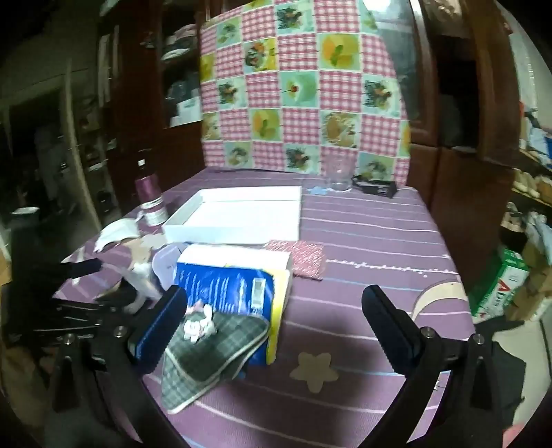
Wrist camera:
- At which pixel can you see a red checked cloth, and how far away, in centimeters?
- (304, 258), 30.7cm
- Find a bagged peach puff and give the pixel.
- I can't see the bagged peach puff here.
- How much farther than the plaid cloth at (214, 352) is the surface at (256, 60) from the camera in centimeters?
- The gap is 37.1cm.
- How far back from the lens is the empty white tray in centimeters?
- Maybe 47.0cm.
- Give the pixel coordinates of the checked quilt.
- (304, 86)
